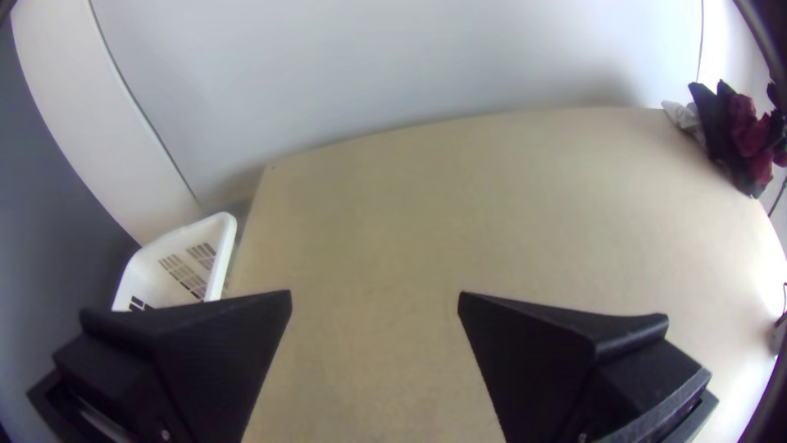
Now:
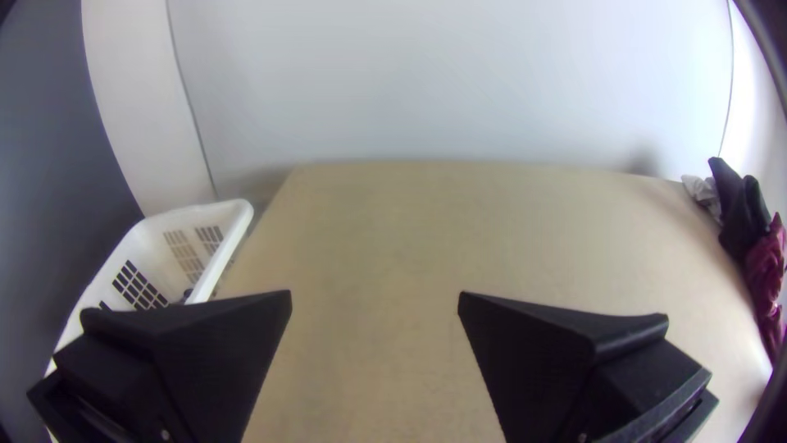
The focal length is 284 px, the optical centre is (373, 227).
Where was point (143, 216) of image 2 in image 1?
[138, 245]
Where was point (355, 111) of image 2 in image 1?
[314, 93]
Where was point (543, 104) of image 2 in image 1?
[505, 49]
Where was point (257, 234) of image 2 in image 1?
[246, 244]
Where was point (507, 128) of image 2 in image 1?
[473, 79]
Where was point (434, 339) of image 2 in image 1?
[431, 319]
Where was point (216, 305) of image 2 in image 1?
on the gripper
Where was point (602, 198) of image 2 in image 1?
[581, 139]
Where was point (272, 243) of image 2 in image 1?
[262, 250]
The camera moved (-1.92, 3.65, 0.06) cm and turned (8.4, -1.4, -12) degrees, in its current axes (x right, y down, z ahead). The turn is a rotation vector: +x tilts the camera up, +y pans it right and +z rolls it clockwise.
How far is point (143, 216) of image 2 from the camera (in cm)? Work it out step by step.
Match in image 1: (138, 245)
Lens distortion: too large to triangulate
Depth ≈ 99.9 cm
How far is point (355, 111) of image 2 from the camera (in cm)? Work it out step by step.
Match in image 1: (314, 93)
Lens distortion: too large to triangulate
Depth ≈ 61.0 cm
